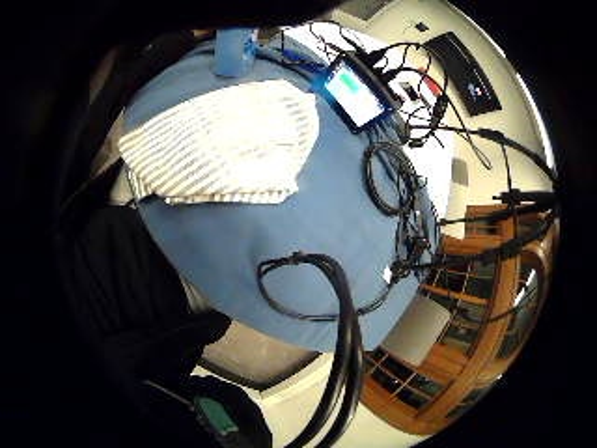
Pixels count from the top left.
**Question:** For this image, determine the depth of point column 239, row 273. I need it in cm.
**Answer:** Roughly 16.8 centimetres from the viewpoint.

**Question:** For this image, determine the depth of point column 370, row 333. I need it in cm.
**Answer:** Roughly 26.5 centimetres from the viewpoint.

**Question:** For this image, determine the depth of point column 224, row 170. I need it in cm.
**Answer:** Roughly 13.8 centimetres from the viewpoint.

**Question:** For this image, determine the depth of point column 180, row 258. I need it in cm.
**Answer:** Roughly 14.0 centimetres from the viewpoint.

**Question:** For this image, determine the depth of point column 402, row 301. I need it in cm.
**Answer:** Roughly 30.9 centimetres from the viewpoint.

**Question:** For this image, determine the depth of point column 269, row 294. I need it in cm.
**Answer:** Roughly 18.2 centimetres from the viewpoint.

